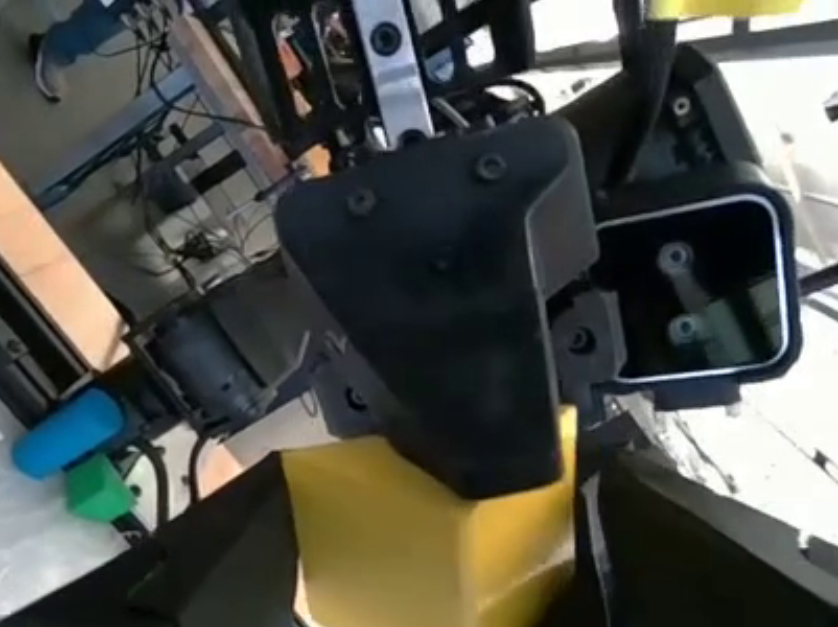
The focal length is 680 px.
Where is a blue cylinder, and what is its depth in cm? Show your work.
Location: (78, 427)
Opposite edges: (19, 467), (116, 402)
Apparent size = √((116 − 19)² + (467 − 402)²) = 117 px
Physical size ≈ 6.8 cm
Depth = focal length × physical size / apparent size = 680 × 6.8 / 117 = 39.5 cm
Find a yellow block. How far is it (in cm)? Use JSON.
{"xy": [435, 569], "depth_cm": 9.1}
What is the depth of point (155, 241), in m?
2.551
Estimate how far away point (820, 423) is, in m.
3.903
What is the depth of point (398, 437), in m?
0.098
